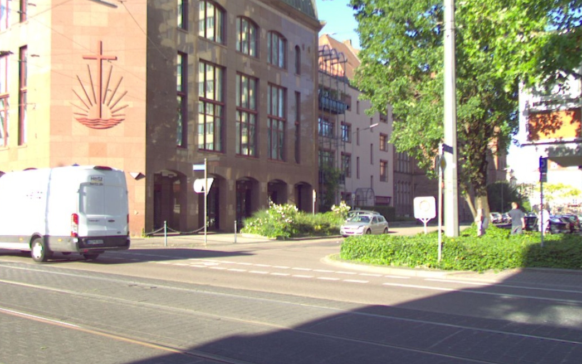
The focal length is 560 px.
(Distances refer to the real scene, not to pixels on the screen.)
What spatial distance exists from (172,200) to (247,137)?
6597mm

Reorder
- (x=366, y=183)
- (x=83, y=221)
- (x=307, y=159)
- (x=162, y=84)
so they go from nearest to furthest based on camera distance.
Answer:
(x=83, y=221) → (x=162, y=84) → (x=307, y=159) → (x=366, y=183)

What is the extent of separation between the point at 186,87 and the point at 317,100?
15.5m

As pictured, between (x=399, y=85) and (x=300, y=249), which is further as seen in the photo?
(x=399, y=85)

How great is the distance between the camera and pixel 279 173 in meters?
40.3

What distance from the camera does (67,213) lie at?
47.9 ft

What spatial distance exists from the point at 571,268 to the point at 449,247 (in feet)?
10.0

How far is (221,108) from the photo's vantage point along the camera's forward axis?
35.3m

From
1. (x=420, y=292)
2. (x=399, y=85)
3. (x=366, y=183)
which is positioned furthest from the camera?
(x=366, y=183)

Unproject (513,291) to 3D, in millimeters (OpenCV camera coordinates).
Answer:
(4326, 2096, 11282)

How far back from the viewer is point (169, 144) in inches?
1207

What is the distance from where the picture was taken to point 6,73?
31476 mm

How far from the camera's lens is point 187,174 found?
31918 millimetres

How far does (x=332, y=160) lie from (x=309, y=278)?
43.3 metres

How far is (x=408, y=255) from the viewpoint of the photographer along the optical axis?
15518 millimetres

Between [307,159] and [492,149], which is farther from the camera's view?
[307,159]

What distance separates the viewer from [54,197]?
14.9m

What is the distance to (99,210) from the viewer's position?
14.1 meters

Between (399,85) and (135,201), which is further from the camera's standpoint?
(399,85)

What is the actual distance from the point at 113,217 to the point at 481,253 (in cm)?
973

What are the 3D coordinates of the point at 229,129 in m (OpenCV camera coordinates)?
(-4.00, -3.28, 35.37)

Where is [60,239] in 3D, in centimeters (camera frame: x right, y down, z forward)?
(-629, 152, 1465)

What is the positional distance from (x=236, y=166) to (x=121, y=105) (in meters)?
9.56
